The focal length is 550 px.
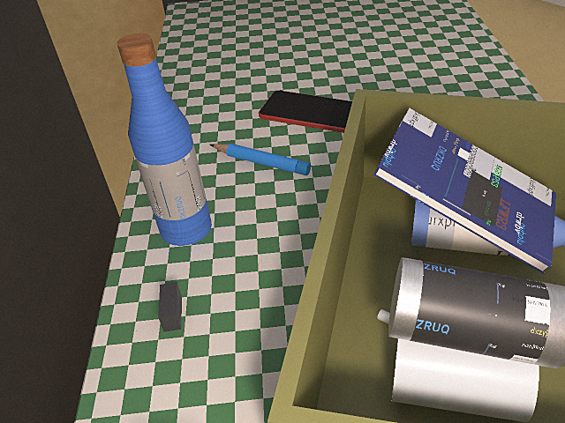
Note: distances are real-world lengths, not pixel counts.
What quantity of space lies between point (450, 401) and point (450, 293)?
0.102m

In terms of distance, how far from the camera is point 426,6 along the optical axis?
1.059m

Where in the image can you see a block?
[170,307]

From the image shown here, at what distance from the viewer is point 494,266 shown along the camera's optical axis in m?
0.569

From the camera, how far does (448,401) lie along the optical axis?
42.4cm

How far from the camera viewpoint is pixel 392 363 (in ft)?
1.630

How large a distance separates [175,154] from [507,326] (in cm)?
34.4

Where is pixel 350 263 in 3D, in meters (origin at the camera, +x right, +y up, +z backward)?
(0.073, -0.056, -0.588)

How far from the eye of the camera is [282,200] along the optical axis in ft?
2.218

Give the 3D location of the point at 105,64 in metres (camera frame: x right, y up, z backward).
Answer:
(-0.729, 0.607, -2.342)

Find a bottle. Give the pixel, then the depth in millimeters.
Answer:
[163, 148], 543 millimeters

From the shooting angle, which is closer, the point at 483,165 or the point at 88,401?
the point at 88,401

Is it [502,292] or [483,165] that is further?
[483,165]

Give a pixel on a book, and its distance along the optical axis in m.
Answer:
(471, 189), 0.510 m

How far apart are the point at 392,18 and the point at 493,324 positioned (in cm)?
79.2

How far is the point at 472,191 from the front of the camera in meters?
0.508

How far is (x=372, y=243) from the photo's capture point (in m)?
0.607

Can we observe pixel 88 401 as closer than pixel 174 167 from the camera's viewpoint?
Yes

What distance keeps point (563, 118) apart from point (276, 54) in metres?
0.520

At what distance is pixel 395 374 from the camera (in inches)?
16.77
